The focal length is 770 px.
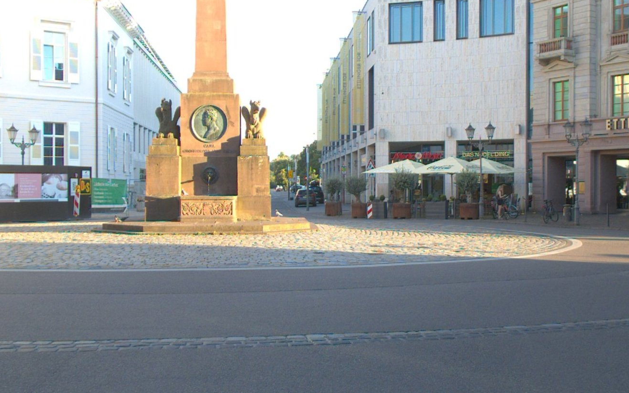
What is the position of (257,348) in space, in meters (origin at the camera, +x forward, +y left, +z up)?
(7.32, 0.53, -1.37)

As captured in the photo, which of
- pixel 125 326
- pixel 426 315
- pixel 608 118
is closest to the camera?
pixel 125 326

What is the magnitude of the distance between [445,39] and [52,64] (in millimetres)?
24257

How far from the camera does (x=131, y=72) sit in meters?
58.5

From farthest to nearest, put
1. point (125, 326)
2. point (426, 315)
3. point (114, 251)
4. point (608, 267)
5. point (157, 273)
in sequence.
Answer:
1. point (114, 251)
2. point (608, 267)
3. point (157, 273)
4. point (426, 315)
5. point (125, 326)

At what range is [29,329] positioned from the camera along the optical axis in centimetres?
835

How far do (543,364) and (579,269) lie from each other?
7.88 metres

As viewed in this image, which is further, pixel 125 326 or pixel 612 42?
pixel 612 42

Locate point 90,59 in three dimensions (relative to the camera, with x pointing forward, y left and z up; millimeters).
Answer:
(48476, 13915, 8172)

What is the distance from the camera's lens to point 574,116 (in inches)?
1669

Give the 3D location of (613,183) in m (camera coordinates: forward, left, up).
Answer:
(41.94, -16.37, 0.66)

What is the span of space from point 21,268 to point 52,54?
36.7 meters

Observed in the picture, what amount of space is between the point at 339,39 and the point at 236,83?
42290 millimetres

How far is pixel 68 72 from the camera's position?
47.8m

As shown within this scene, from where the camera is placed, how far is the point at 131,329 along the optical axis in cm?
830

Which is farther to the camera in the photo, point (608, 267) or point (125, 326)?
point (608, 267)

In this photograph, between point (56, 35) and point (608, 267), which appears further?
point (56, 35)

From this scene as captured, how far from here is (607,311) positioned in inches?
377

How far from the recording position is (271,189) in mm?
22742

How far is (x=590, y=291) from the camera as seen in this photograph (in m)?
11.1

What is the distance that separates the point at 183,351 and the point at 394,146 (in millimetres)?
49077

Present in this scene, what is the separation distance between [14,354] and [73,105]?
4303 centimetres

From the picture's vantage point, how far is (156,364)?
21.9 feet
